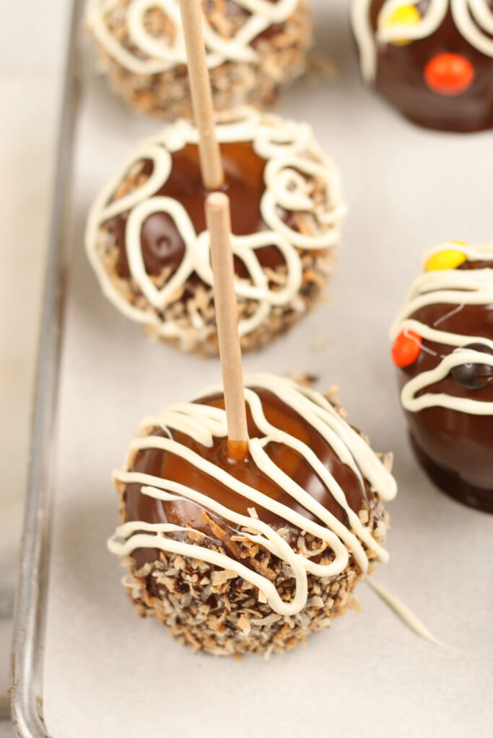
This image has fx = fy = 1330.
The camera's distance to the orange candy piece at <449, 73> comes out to 49.0 centimeters.
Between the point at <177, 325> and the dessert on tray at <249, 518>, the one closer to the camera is the dessert on tray at <249, 518>.
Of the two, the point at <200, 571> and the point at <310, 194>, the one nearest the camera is the point at <200, 571>.
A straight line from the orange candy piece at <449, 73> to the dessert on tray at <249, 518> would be 20.4 centimeters long.
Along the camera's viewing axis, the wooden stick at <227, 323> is 35.1 centimeters out.
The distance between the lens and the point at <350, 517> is 38.3 centimeters.
